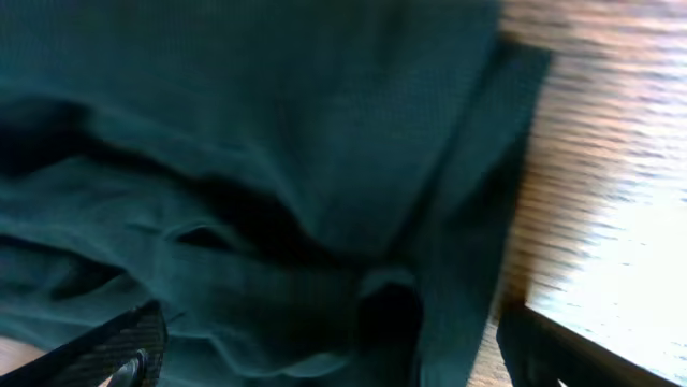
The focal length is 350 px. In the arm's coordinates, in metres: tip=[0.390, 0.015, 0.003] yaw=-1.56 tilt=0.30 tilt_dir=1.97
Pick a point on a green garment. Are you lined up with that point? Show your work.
Green garment: at (275, 140)
Spot straight below the gripper: (346, 299)
Error right in the image ≈ -0.020 m
Error up in the image ≈ 0.045 m
Image right, in the arm's axes = (cos(yaw), sin(yaw)) = (cos(-1.56), sin(-1.56)) = (0.011, -1.000)
Image up, in the arm's axes = (-sin(yaw), cos(yaw)) = (1.000, 0.011)
Move = error right · image right + error up · image up = -0.020 · (0.011, -1.000) + 0.045 · (1.000, 0.011) = (0.045, 0.020) m
Goal = tip + move = (0.390, 0.015) + (0.045, 0.020) = (0.435, 0.035) m
Distance to move = √(0.045² + 0.020²) = 0.049 m
Lined up (within 0.02 m)? 0.049 ≥ 0.02, so no
